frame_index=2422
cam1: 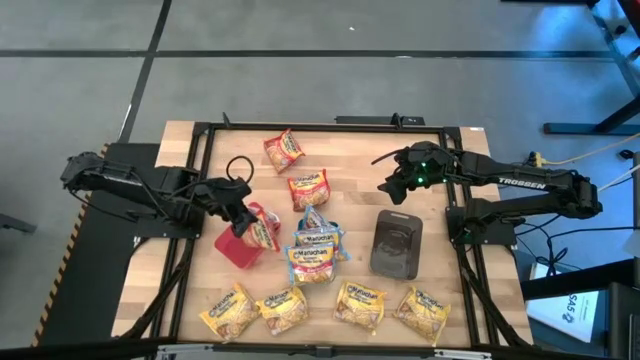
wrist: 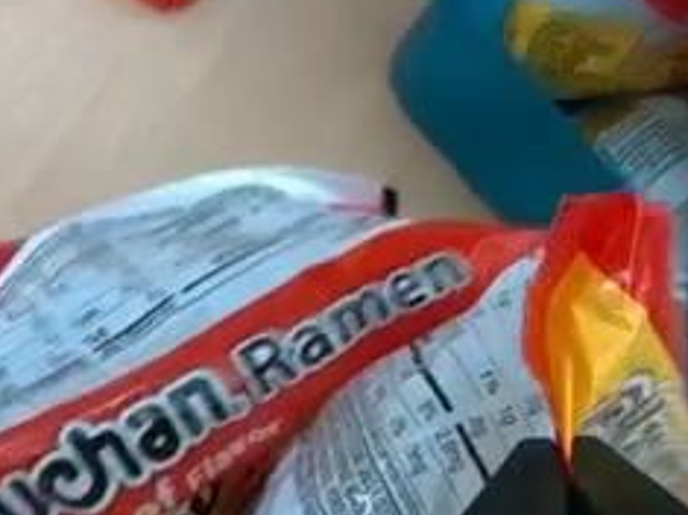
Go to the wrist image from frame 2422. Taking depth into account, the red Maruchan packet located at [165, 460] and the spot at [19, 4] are 6.6 inches apart.
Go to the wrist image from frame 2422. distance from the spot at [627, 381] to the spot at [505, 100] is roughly 5.8 inches
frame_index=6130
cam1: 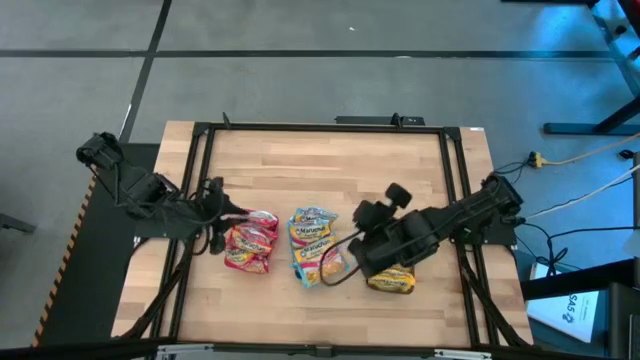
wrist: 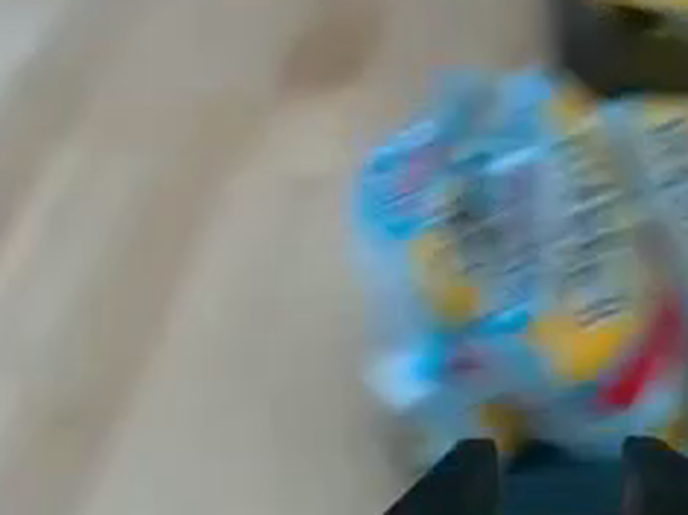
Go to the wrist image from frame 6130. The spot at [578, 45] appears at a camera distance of 18.9 inches.
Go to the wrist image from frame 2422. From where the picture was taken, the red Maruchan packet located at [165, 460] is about 5.1 inches away.
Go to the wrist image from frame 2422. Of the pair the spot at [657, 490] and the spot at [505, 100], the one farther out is the spot at [505, 100].
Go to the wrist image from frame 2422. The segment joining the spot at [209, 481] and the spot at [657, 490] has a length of 2.7 inches.
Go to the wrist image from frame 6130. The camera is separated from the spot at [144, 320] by 17.4 inches.
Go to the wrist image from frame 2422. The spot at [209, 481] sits 5.2 inches from the camera.
